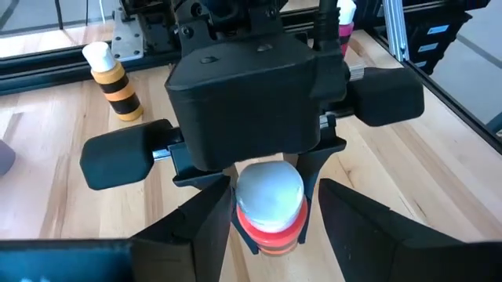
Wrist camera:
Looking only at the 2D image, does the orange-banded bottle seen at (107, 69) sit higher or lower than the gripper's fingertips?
higher

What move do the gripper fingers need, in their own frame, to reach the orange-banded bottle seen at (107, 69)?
left: 17.4 centimetres; up: 3.7 centimetres; forward: 19.5 centimetres

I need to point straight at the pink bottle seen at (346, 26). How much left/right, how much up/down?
right: 11.3 centimetres; up: 8.7 centimetres

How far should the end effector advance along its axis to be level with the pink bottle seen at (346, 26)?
27.3 centimetres

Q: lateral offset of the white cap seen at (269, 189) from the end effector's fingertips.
left: 0.4 centimetres

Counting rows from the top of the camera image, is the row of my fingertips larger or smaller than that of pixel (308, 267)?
smaller

